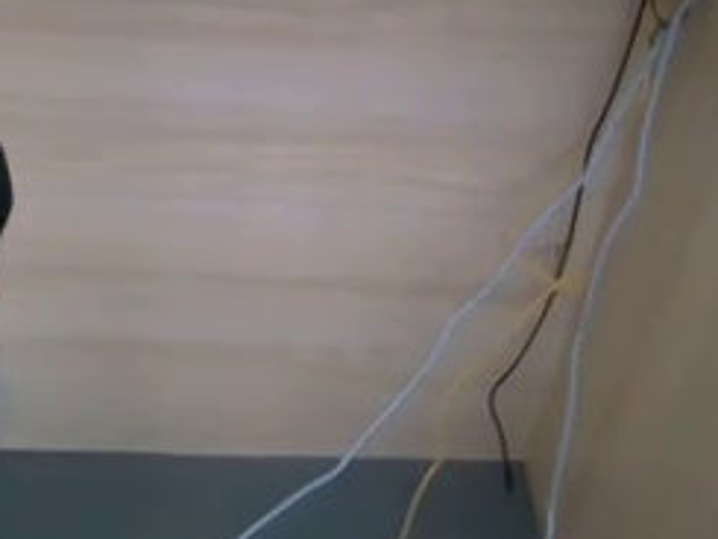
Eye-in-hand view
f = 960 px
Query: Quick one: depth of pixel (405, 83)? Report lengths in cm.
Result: Around 88.5 cm.
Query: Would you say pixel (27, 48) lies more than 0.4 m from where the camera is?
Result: Yes.
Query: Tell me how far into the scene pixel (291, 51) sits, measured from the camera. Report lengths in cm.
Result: Around 85.3 cm.
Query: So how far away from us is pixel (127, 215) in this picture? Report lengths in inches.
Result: Around 38.0 in.
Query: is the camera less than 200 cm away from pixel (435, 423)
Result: Yes.
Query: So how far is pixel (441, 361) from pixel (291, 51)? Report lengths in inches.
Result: Around 17.7 in.
